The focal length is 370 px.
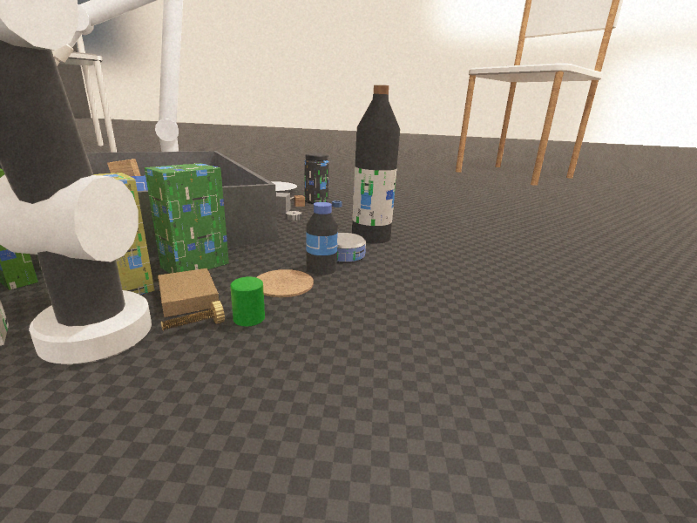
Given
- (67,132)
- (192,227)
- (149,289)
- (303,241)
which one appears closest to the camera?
(67,132)

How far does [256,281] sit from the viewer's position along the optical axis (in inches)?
19.02

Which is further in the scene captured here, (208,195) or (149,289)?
(208,195)

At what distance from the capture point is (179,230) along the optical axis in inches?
22.90

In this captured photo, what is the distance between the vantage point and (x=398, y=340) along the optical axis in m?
0.467

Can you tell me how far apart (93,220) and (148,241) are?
1.055 feet

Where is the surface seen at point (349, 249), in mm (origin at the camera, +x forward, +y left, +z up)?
(680, -2, 21)

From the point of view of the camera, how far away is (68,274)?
1.254 feet

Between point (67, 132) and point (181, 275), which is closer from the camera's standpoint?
point (67, 132)

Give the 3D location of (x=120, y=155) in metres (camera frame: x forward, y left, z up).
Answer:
(1.096, 0.670, 0.312)

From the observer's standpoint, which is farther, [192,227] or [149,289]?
[192,227]

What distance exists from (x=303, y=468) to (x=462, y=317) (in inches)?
12.36

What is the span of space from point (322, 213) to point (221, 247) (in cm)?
18.9

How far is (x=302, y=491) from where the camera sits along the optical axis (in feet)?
0.914

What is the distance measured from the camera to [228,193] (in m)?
0.707

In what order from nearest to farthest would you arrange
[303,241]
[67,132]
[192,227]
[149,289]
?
[67,132] → [149,289] → [192,227] → [303,241]

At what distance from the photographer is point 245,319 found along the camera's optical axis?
1.561 feet

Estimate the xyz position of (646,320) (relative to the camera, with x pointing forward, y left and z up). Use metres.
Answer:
(0.541, -0.432, -0.085)

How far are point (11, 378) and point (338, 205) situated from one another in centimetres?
82.0

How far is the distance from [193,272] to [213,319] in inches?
4.59

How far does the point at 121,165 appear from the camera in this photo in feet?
3.081

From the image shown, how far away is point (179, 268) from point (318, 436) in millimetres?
394

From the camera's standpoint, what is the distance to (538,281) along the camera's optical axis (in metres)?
0.651
